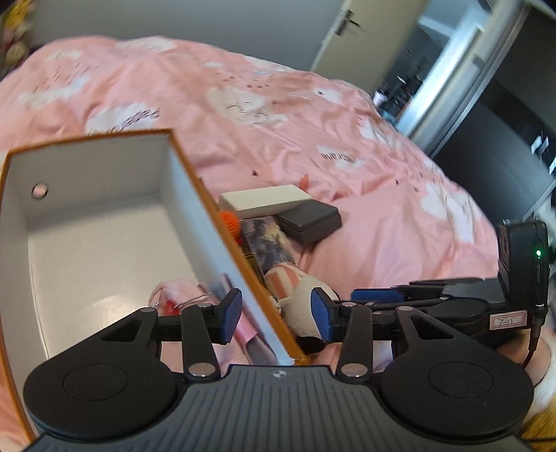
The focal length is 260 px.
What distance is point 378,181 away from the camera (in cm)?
56.8

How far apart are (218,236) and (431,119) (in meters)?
2.225

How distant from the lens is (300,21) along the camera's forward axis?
1.544m

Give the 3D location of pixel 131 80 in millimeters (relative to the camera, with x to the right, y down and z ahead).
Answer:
(-314, -323, 415)

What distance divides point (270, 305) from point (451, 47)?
3544 mm

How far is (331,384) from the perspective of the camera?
0.176 ft

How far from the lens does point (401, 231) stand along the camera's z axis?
371mm

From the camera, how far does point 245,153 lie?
48.5 centimetres

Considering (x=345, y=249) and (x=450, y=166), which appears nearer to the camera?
(x=345, y=249)

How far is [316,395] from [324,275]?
320mm

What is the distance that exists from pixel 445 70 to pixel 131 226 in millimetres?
3485

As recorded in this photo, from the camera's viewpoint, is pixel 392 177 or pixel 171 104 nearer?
pixel 171 104

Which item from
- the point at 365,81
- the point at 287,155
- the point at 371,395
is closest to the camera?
the point at 371,395

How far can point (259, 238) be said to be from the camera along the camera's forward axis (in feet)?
1.201

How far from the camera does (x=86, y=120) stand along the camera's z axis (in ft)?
1.221

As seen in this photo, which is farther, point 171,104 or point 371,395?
point 171,104

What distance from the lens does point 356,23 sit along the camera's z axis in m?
1.550

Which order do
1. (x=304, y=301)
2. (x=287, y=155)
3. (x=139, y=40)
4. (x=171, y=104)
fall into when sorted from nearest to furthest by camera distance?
(x=304, y=301)
(x=171, y=104)
(x=287, y=155)
(x=139, y=40)

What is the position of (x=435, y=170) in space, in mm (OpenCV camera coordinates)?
(581, -232, 820)

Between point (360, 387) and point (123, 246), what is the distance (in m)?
0.315

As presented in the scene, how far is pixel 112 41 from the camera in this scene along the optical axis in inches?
26.67

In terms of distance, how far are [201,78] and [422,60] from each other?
454.4cm

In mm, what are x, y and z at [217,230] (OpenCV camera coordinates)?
(-56, -2, 234)
